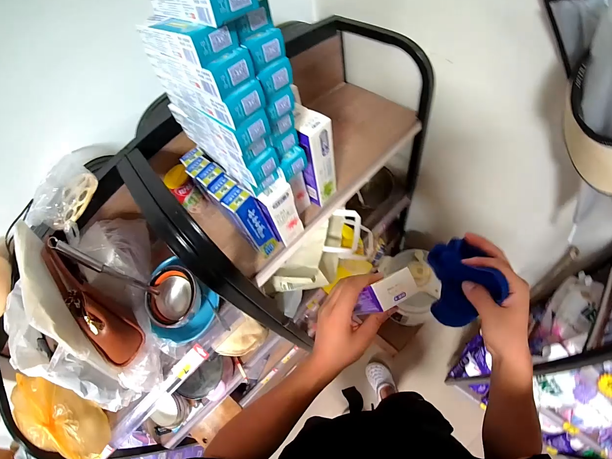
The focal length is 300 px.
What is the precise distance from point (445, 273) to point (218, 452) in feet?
1.28

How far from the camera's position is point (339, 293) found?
0.37 metres

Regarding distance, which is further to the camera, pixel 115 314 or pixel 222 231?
pixel 222 231

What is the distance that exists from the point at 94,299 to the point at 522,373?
0.70 m

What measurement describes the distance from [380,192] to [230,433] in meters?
0.97

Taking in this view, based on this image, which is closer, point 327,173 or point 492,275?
point 492,275

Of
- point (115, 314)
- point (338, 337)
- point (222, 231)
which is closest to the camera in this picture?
point (338, 337)

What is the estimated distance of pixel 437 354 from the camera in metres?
1.36

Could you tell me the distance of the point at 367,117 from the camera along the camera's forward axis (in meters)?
0.81

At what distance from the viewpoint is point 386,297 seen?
330 millimetres

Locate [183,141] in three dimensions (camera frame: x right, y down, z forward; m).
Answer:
(-0.277, -0.195, 0.613)

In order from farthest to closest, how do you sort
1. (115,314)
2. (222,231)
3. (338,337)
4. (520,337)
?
(222,231), (115,314), (338,337), (520,337)

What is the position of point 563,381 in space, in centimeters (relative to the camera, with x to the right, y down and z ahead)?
(67.4, 41.7, 50.1)

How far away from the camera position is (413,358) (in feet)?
4.63

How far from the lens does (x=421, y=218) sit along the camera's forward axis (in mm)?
1235

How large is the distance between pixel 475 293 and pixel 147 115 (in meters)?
0.76

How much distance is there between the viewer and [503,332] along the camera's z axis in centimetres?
27.5

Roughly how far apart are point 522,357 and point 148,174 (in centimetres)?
65.4

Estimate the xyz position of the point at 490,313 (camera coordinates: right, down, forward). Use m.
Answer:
(0.203, 0.095, 0.279)

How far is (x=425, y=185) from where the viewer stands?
3.408ft

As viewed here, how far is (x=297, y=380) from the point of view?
14.50 inches

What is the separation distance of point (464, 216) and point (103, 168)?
3.910 feet
